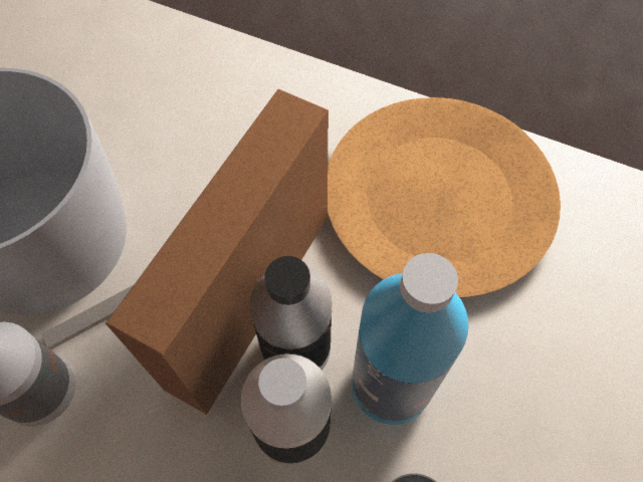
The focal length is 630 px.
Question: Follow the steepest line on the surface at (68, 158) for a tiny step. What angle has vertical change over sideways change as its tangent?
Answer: 82°

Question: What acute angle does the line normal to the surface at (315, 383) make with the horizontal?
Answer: 33°

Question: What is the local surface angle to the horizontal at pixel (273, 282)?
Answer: 1°

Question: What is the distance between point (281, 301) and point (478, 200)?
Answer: 0.28 m

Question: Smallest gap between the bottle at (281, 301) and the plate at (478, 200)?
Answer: 0.06 m

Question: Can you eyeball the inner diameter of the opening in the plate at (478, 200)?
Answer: 0.22 m

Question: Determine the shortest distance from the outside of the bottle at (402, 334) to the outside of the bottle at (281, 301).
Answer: 0.02 m

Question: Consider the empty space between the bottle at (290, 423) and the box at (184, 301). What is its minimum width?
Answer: 0.04 m

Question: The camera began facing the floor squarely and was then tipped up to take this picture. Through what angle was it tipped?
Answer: 28°

